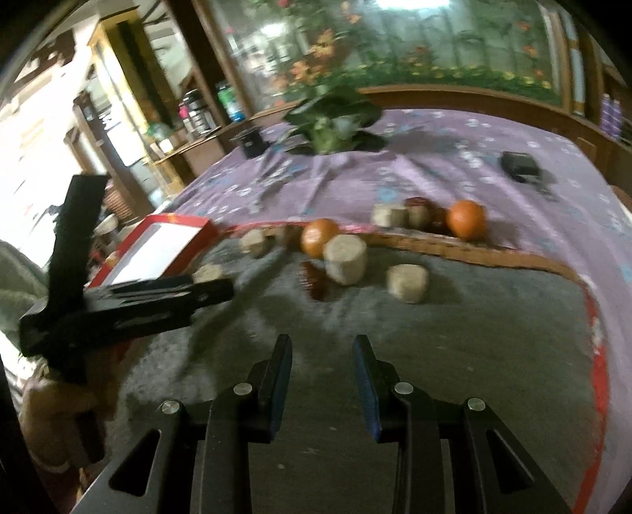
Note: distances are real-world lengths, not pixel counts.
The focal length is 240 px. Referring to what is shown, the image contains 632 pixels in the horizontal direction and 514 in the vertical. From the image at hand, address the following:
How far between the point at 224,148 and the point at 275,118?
0.39m

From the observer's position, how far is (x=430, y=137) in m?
0.32

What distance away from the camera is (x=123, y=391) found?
6.64 inches

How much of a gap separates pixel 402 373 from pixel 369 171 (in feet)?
0.83

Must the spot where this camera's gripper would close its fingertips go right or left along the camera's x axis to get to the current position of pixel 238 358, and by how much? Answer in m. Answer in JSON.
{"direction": "left", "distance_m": 0.060}

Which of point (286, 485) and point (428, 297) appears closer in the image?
point (286, 485)

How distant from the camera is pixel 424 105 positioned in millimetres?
845

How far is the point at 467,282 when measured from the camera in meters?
0.15

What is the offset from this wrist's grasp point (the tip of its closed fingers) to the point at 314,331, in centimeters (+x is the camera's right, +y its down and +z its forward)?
(-0.4, -0.2, 3.5)

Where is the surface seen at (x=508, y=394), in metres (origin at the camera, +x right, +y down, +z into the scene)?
(0.109, 0.065, 0.097)

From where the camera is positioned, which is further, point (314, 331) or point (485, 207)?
point (485, 207)

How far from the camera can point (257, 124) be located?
1243mm

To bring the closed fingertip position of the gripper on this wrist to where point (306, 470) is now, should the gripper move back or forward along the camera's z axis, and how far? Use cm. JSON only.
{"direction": "back", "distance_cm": 2.3}

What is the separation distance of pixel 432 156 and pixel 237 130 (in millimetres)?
1413

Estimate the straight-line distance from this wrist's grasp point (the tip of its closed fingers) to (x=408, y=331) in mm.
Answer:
58

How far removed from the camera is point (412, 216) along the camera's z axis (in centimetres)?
18.8

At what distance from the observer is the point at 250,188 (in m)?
0.36

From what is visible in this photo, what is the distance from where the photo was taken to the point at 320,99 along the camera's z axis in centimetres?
26.6

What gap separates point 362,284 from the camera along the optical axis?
17.6cm

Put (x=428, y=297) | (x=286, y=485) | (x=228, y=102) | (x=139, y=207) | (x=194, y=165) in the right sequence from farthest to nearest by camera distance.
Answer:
(x=139, y=207)
(x=194, y=165)
(x=228, y=102)
(x=428, y=297)
(x=286, y=485)

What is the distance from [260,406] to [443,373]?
0.10m

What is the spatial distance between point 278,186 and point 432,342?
28.9cm

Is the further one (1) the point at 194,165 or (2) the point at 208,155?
(1) the point at 194,165

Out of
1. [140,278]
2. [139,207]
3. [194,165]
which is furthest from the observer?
[139,207]

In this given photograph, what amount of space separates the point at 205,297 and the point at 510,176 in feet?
1.16

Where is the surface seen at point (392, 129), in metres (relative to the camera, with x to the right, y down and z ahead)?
(0.140, -0.287, 0.380)

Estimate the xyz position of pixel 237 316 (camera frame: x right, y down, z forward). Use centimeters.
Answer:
(-6.7, 2.9, 19.2)
